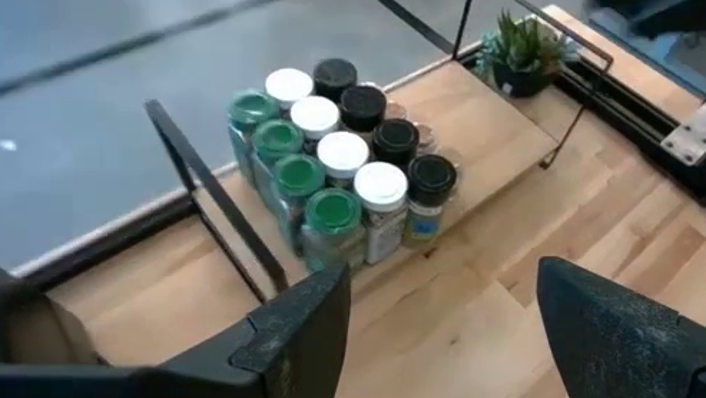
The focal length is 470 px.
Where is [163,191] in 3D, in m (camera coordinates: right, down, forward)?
(-0.594, -0.025, 1.527)

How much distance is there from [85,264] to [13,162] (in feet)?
4.442

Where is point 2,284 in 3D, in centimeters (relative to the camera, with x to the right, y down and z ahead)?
(-25.7, 6.3, 36.4)

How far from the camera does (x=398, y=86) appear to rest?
64.7cm

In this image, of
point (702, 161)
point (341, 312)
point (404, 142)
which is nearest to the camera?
point (341, 312)

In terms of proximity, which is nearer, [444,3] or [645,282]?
[645,282]

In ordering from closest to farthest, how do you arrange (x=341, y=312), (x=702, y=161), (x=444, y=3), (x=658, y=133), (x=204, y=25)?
(x=341, y=312)
(x=702, y=161)
(x=658, y=133)
(x=204, y=25)
(x=444, y=3)

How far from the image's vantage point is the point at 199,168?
368 mm

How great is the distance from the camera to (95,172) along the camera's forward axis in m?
1.561

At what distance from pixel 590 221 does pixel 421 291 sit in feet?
0.807

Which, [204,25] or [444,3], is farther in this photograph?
[444,3]

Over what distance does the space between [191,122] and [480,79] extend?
1.267 m

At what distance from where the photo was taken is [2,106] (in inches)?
67.21

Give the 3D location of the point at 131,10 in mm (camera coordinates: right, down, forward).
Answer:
(-934, -798, 2047)

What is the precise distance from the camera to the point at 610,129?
0.660 metres

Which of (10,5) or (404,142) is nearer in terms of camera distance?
(404,142)

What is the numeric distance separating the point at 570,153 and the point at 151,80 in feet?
5.360

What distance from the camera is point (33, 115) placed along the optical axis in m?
1.691

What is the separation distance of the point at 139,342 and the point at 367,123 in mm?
304

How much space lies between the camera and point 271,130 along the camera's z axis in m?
0.424

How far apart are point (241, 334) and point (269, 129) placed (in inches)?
14.46

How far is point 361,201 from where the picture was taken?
391 mm

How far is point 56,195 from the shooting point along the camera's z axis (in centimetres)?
150.8
